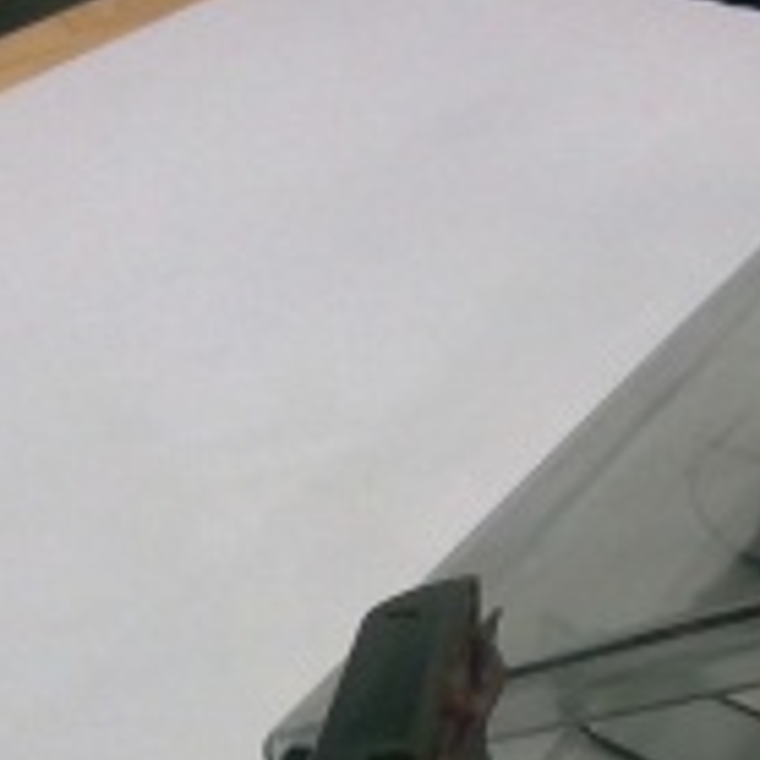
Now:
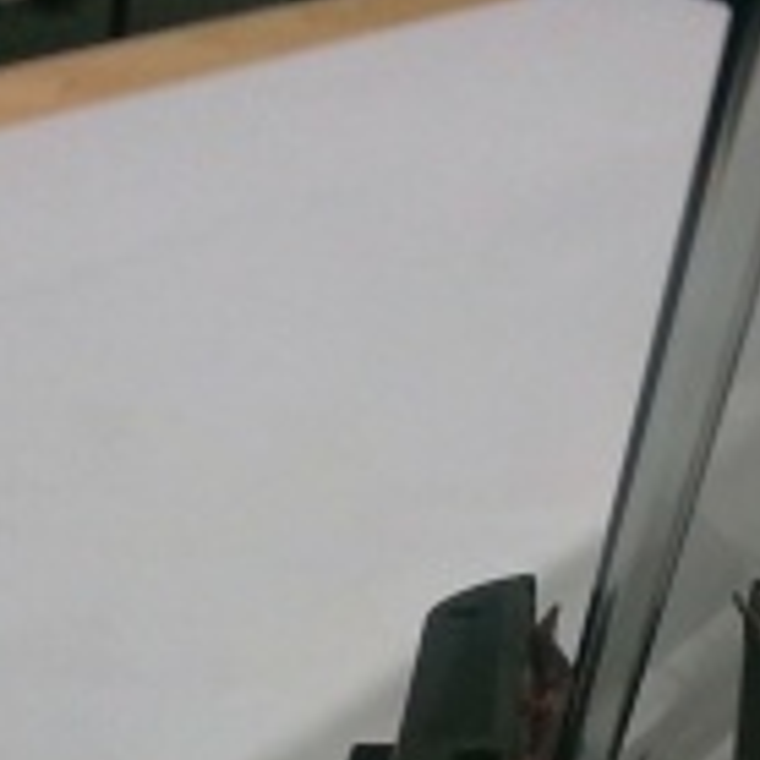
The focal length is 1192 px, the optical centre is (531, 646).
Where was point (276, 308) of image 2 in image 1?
[64, 311]
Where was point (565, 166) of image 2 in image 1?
[318, 130]
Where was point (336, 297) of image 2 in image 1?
[117, 291]
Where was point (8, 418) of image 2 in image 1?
out of view
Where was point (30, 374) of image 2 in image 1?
out of view
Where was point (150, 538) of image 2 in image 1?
out of view
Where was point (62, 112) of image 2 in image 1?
out of view
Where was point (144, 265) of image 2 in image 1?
out of view
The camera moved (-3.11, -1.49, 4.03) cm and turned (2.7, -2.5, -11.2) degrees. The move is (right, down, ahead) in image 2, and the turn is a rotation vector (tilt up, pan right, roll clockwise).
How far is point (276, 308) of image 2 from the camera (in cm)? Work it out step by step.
Same point in image 1: (64, 311)
Lens distortion: small
With the camera's turn undone = (64, 311) rotated by (-2.7, 2.5, 11.2) degrees = (195, 298)
Shift in x = 195 - 276 = -81 px
Pixels from centre = 195 - 531 = -336 px
Depth = (focal length * move right - pixels from centre * move ahead) / shift = (1192 * (-3.11) - (-336) * 4.03) / (-81) = (-3707.12 - (-1354.08)) / (-81) = -2353.04 / (-81) = 29.0 cm
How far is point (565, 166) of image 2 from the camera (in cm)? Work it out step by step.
Same point in image 1: (318, 130)
Lens distortion: small
With the camera's turn undone = (318, 130) rotated by (-2.7, 2.5, 11.2) degrees = (471, 172)
Shift in x = 471 - 565 = -94 px
Pixels from centre = 471 - 531 = -60 px
Depth = (focal length * move right - pixels from centre * move ahead) / shift = (1192 * (-3.11) - (-60) * 4.03) / (-94) = (-3707.12 - (-241.8)) / (-94) = -3465.32 / (-94) = 36.9 cm
